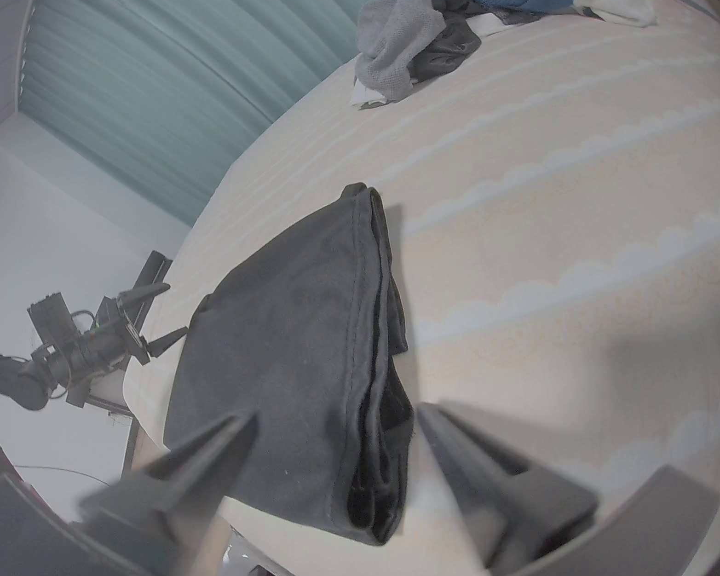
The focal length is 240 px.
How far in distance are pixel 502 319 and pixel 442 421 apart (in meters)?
0.052

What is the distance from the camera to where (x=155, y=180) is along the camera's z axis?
162.3cm

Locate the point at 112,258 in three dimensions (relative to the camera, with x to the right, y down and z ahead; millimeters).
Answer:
(-2556, -320, 1678)

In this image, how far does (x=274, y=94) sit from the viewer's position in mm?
1162

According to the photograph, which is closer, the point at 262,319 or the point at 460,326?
the point at 460,326

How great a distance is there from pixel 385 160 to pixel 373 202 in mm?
77

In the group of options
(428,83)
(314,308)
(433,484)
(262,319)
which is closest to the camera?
(433,484)

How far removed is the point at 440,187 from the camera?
0.160 meters

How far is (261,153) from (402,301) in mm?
858

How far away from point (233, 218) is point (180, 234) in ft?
7.663

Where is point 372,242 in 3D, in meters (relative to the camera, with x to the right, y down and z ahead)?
(0.009, -0.029, 0.153)

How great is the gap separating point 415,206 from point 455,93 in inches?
6.51

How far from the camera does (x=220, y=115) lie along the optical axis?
123.6 centimetres

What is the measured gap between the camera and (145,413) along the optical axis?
332mm

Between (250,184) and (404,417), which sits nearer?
(404,417)

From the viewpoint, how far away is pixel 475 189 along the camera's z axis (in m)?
0.141

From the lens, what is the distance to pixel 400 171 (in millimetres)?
196

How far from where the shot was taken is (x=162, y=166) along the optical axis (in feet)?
4.973

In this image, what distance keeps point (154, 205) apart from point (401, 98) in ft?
9.165

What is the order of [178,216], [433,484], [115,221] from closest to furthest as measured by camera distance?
[433,484] < [115,221] < [178,216]

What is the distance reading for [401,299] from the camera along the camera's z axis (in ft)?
0.455

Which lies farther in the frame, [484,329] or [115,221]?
[115,221]

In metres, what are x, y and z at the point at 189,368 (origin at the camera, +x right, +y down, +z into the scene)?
(-0.211, 0.102, 0.243)
